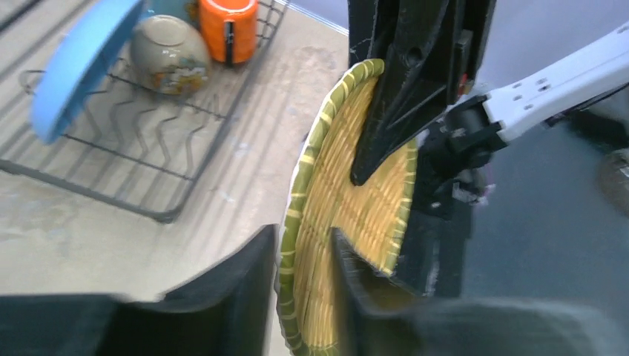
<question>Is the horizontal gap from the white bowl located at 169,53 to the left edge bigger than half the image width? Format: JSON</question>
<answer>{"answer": "no"}</answer>
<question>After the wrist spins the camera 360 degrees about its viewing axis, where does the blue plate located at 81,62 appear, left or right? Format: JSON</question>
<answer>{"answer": "left"}</answer>
